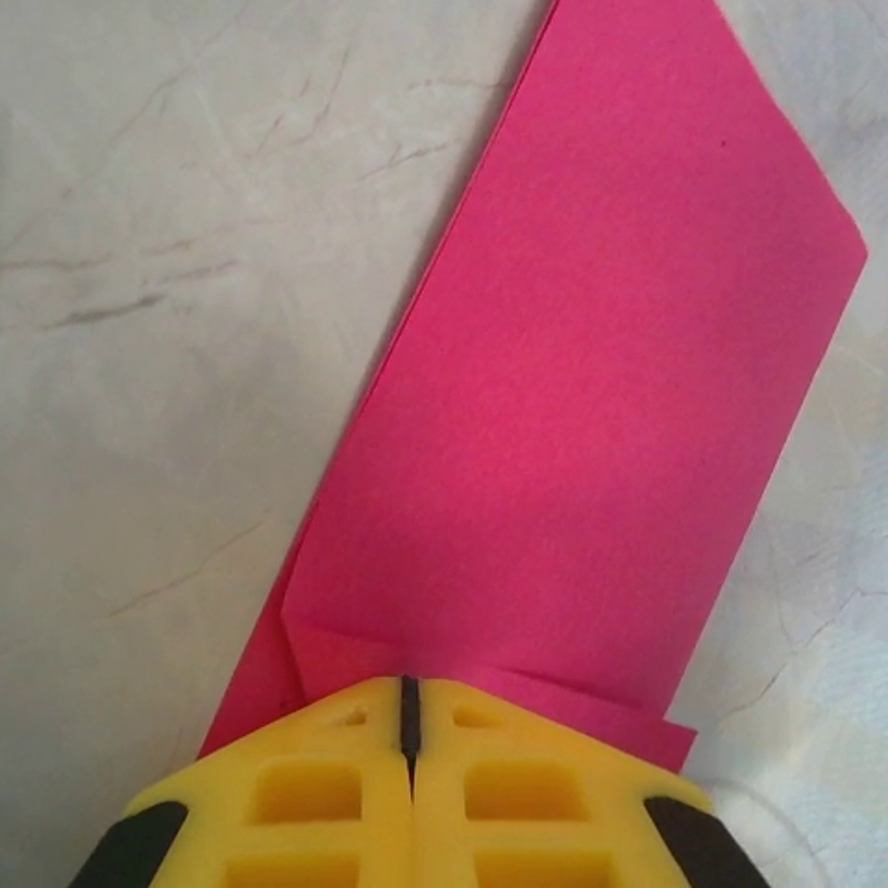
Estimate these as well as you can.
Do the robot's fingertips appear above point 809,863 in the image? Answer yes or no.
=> Yes.
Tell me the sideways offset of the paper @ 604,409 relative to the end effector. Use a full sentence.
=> The left/right gap between the gripper fingers and the paper @ 604,409 measures 28mm to the right.
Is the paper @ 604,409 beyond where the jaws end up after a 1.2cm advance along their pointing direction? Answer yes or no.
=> yes
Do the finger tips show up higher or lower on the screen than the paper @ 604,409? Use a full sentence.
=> The finger tips are lower in the photo.
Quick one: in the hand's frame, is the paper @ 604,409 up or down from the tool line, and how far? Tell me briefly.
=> Shift 31mm up.
